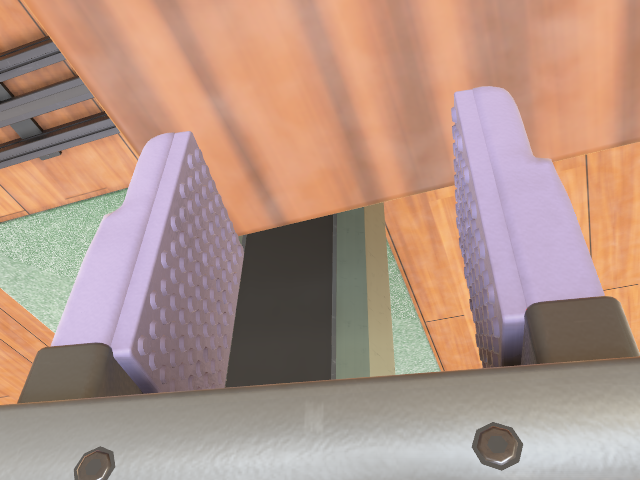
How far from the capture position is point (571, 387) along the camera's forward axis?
63 millimetres

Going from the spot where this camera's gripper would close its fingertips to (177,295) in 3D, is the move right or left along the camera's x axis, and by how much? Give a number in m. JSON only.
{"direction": "left", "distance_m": 0.027}

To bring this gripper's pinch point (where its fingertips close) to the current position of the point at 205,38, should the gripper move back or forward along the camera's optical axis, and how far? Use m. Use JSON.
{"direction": "forward", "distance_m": 0.199}

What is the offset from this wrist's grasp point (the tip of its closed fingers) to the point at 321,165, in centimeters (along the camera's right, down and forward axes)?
(-0.2, -3.6, 26.4)

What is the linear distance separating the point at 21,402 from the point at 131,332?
17mm

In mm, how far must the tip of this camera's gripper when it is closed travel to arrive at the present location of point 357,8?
214

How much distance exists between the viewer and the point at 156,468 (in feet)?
0.21

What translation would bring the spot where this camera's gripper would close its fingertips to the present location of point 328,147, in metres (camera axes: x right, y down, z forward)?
(0.002, -0.046, 0.253)

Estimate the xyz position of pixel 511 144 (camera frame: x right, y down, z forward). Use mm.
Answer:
(31, -16, 99)

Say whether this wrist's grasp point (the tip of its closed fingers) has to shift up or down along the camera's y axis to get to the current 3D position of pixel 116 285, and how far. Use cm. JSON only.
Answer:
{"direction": "down", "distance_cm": 2.0}

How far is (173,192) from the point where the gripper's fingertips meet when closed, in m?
0.04

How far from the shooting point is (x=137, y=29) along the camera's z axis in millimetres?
327

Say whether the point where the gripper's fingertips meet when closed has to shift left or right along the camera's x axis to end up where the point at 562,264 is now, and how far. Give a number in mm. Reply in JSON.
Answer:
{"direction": "right", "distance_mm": 29}

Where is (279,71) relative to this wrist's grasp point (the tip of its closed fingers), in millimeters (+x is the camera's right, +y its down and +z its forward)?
(-26, -83, 213)

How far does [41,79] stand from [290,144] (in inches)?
45.99

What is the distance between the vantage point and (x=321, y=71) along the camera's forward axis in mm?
343

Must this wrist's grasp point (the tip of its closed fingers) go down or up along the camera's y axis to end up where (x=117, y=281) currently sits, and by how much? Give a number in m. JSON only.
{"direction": "down", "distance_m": 0.019}

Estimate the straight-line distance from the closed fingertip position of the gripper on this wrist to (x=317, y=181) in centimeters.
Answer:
27.5

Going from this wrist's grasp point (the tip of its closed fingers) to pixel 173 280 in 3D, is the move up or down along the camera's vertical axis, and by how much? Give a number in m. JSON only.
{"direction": "down", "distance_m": 0.019}
